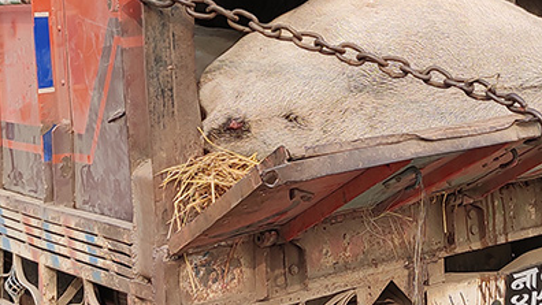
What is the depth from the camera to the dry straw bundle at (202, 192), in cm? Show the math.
Opposite edges: (170, 224), (256, 157)
Physical size across the view ≈ 29.2 cm
Apparent size = √((256 − 170)² + (224 − 157)²) = 109 px
Focal length ≈ 1080 px
Depth = focal length × physical size ÷ apparent size = 1080 × 29.2 ÷ 109 = 289.3 cm
